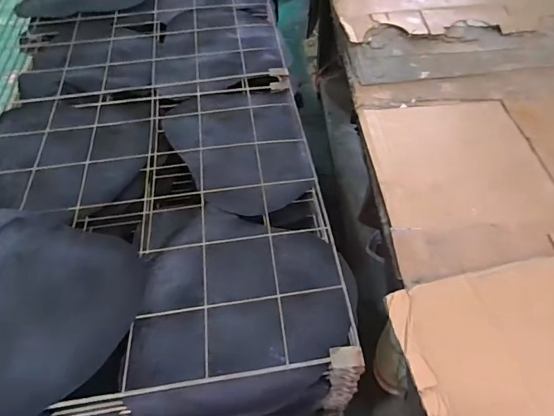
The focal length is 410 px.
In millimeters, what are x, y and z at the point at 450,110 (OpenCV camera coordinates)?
(430, -243, 985)

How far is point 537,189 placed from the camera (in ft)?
2.71

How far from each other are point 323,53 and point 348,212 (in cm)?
88.2

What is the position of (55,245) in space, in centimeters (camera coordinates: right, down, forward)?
(-33.4, 5.5, 62.2)

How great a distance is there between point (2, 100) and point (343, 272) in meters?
1.00

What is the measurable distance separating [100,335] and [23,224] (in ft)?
0.82

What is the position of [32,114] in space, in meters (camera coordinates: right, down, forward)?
(-0.495, -0.192, 0.825)

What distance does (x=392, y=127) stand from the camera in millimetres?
960

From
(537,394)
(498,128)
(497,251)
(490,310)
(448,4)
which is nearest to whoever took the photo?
(537,394)

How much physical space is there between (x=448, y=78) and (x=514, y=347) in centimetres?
70.7

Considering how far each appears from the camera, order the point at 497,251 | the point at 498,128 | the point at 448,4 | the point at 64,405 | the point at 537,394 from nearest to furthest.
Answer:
the point at 64,405 < the point at 537,394 < the point at 497,251 < the point at 498,128 < the point at 448,4

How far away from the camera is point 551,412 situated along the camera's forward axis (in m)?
0.57

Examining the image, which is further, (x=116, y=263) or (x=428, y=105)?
(x=428, y=105)

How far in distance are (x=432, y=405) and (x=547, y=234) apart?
406 mm

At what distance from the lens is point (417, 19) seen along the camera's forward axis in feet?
3.78

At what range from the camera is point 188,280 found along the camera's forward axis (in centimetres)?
61.5

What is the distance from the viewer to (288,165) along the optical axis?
749 millimetres

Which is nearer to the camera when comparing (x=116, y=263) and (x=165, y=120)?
(x=116, y=263)

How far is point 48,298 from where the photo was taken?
0.56 m

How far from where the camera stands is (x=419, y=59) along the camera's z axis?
3.588 ft

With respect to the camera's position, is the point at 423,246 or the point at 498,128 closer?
the point at 423,246

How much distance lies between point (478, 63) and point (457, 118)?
0.732ft

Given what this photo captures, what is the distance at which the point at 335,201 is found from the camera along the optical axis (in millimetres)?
1683
